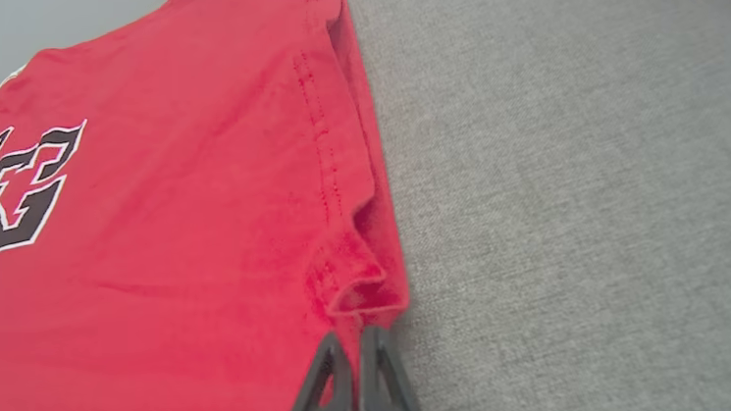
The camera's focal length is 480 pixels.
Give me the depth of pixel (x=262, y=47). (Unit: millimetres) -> 231 mm
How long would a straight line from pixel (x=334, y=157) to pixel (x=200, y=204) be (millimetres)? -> 53 mm
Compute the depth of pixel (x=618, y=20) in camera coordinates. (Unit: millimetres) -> 173 mm
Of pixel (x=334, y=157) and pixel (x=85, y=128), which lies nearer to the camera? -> pixel (x=334, y=157)
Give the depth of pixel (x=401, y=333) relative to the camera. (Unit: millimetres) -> 123 mm
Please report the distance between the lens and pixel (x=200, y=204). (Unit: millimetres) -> 178 mm
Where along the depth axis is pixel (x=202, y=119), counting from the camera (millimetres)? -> 208 mm
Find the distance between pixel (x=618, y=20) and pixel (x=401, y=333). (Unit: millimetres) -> 129 mm
